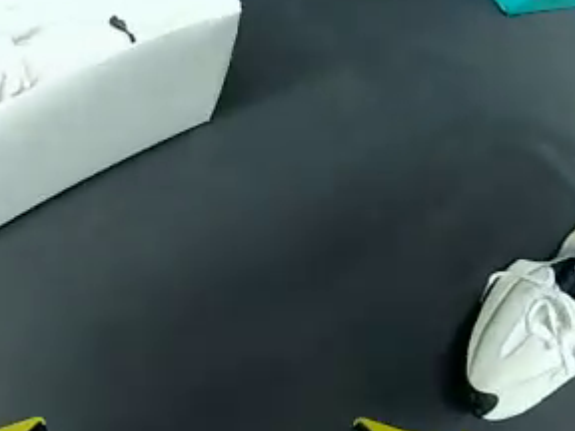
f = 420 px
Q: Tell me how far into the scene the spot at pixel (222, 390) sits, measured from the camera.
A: 27.4 centimetres
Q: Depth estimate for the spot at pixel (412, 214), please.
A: 33.7 centimetres
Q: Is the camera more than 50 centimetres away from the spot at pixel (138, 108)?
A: no
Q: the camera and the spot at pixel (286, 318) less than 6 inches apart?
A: no
